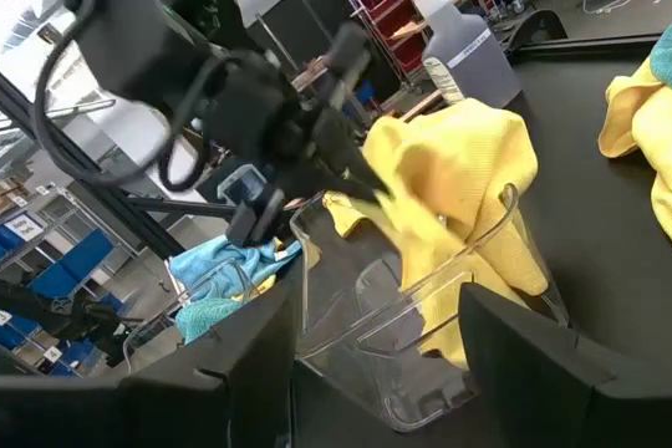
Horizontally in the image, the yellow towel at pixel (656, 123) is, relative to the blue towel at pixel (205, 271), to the right.
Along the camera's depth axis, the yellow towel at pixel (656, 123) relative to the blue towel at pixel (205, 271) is closer.
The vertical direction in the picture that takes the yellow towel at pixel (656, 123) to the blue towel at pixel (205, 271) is down.
